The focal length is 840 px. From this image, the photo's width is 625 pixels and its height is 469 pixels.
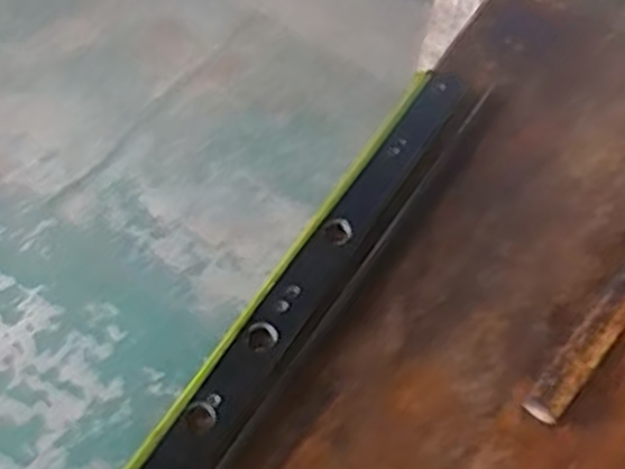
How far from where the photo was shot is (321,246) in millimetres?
869

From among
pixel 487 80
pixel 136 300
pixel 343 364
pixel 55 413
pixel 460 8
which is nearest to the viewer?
pixel 343 364

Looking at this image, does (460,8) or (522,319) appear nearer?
(522,319)

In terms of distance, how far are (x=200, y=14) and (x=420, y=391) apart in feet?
5.054

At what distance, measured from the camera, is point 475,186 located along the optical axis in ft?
3.143

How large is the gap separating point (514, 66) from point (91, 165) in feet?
3.433

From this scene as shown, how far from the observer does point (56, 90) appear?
194.6cm

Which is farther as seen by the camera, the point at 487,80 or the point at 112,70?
the point at 112,70

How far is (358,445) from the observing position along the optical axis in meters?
0.771

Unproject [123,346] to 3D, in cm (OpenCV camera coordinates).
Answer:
(-36.7, 21.8, 159.5)

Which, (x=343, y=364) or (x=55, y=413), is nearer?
(x=343, y=364)

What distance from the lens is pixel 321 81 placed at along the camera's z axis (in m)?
2.110

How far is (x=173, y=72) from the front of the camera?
6.622ft

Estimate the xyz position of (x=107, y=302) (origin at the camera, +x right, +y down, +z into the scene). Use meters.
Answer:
(-0.414, 0.138, 1.646)

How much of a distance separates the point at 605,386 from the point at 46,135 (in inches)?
54.12

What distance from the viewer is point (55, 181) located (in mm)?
1781

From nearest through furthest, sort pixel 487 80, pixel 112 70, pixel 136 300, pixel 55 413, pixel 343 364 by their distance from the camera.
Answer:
pixel 343 364
pixel 487 80
pixel 55 413
pixel 136 300
pixel 112 70

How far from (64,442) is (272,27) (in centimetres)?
119.4

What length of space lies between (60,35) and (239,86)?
0.481 meters

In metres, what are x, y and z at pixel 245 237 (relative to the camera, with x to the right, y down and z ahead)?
(-0.149, 0.005, 1.790)

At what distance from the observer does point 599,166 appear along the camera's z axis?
39.55 inches

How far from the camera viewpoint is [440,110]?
1.009 m

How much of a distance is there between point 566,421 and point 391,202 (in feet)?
0.861
